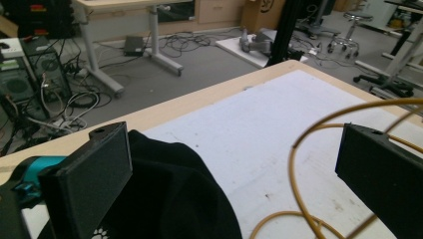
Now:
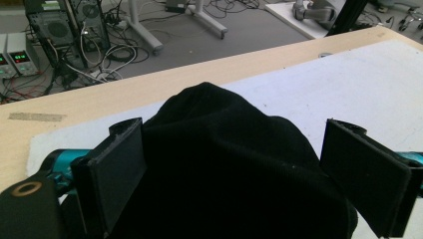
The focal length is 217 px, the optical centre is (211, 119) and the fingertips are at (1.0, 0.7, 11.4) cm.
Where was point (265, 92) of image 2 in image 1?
[197, 124]
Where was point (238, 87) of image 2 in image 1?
[177, 123]
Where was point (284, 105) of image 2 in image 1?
[210, 131]
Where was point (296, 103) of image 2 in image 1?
[219, 129]
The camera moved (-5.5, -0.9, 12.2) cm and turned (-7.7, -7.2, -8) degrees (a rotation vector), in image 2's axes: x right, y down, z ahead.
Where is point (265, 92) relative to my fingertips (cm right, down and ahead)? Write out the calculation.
Match in image 1: (197, 124)
Lens distortion: small
Corrected for the turn = (197, 124) rotated by (7.7, 7.2, 8) degrees = (226, 95)
Shift in x = 226 - 265 = -39 px
Pixels from centre = 226 - 211 = 15 px
Depth = (focal length × move right - pixels from centre × move ahead) / shift = (217 × (-5.5) - 15 × 12.2) / (-39) = (-1193.5 - 183) / (-39) = -1376.5 / (-39) = 35.3 cm
Right of the camera = (x - centre x) × depth / focal length = (265 - 211) × 35.3 / 217 = 8.8 cm
Down from the camera = (y - centre y) × depth / focal length = (92 - 119) × 35.3 / 217 = -4.4 cm
From the fingertips = (right, down, depth) - fingertips = (8.8, -4.4, 35.3) - (1.0, 0.7, 11.4) = (7.8, -5.1, 23.9) cm
Is that point where the fingertips would close? no
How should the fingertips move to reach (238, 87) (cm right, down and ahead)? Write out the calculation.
Match in image 1: (177, 123)
Lens distortion: small
Corrected for the turn = (177, 123) rotated by (7.7, 7.2, 8) degrees = (206, 91)
Shift in x = 206 - 238 = -32 px
Pixels from centre = 206 - 211 = -5 px
Depth = (focal length × move right - pixels from centre × move ahead) / shift = (217 × (-5.5) - (-5) × 12.2) / (-32) = (-1193.5 - (-61)) / (-32) = -1132.5 / (-32) = 35.4 cm
Right of the camera = (x - centre x) × depth / focal length = (238 - 211) × 35.4 / 217 = 4.4 cm
Down from the camera = (y - centre y) × depth / focal length = (87 - 119) × 35.4 / 217 = -5.2 cm
From the fingertips = (right, down, depth) - fingertips = (4.4, -5.2, 35.4) - (1.0, 0.7, 11.4) = (3.4, -5.9, 24.0) cm
Is that point where the fingertips would close? no
